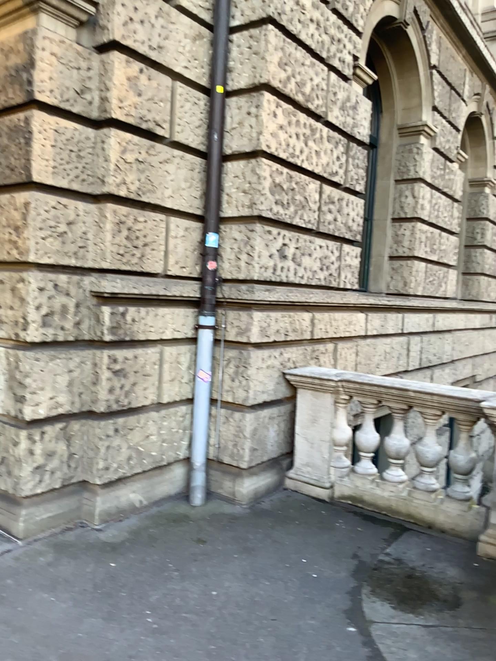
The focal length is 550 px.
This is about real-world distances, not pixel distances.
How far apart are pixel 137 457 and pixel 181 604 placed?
1.41 metres

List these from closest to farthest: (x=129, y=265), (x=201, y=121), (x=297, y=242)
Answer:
(x=129, y=265), (x=201, y=121), (x=297, y=242)

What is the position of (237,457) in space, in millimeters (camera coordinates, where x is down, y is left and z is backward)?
(1094, 76, -4457)

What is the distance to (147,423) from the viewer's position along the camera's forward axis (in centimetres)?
422

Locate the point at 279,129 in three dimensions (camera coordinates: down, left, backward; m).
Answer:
(-1.62, -0.27, -4.56)

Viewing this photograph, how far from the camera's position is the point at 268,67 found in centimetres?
441

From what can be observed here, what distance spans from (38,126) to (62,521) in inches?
105

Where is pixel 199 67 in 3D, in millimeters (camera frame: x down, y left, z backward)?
(-2006, 376, -4270)

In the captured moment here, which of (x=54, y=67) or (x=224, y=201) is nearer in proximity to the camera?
(x=54, y=67)

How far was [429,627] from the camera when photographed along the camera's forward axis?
112 inches

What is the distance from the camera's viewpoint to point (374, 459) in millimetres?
4492

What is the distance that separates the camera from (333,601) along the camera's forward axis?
3.05 m

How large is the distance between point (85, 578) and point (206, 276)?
238 centimetres

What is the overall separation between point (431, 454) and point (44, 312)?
9.93 ft

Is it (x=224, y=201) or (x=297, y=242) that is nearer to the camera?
(x=224, y=201)

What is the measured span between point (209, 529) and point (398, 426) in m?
1.69

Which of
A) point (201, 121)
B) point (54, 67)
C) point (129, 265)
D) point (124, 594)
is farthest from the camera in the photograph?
point (201, 121)

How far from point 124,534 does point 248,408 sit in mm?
1348

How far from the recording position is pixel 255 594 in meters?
3.06

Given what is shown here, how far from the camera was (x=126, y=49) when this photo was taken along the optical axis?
379 cm

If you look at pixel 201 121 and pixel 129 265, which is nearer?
pixel 129 265

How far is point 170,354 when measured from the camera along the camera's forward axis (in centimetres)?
438

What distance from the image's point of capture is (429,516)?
412 centimetres
